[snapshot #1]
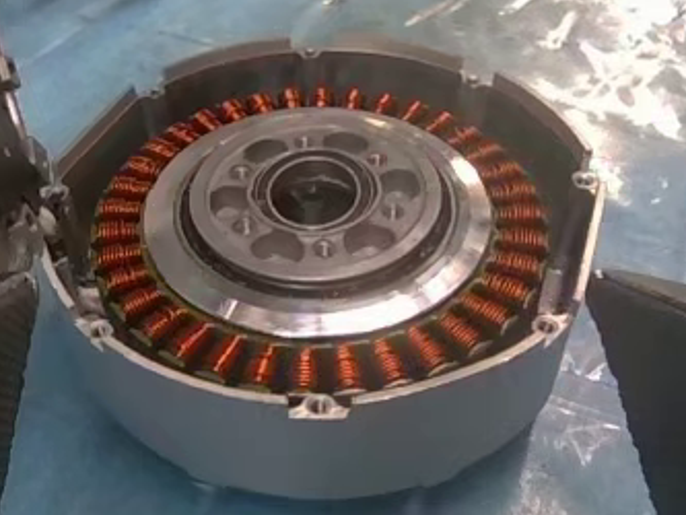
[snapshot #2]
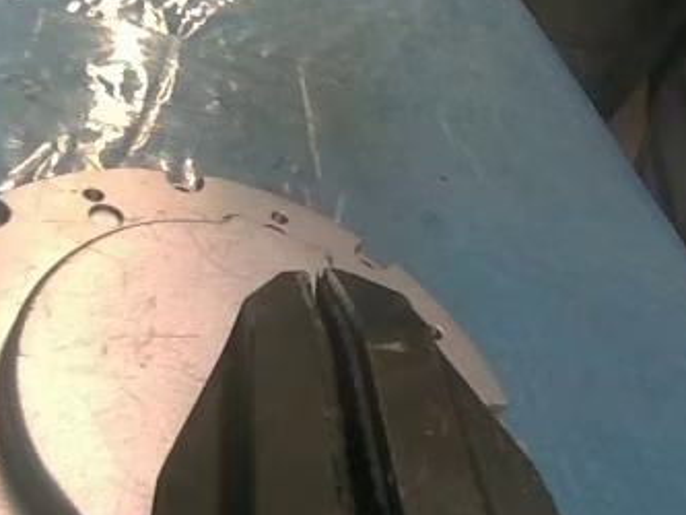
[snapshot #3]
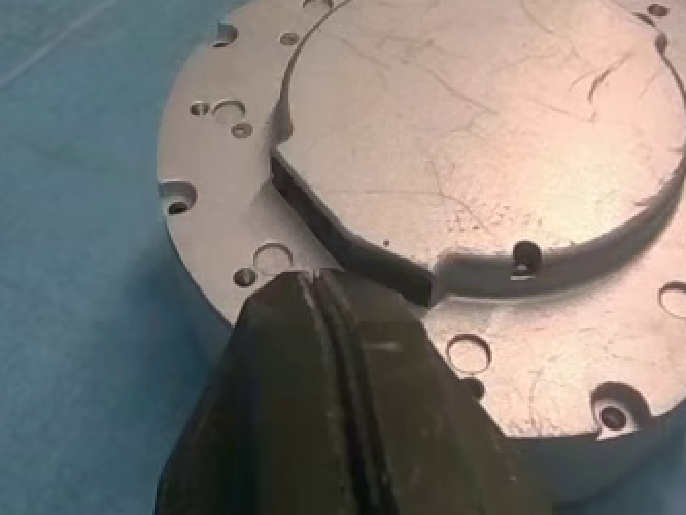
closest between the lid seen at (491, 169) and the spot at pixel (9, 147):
the lid seen at (491, 169)
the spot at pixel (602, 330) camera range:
4 inches
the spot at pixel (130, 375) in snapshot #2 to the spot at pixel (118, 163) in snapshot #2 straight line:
4 inches
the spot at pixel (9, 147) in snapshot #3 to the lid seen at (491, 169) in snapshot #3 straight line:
4 inches
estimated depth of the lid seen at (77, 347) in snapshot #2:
4 inches
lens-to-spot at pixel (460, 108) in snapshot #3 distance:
5 inches
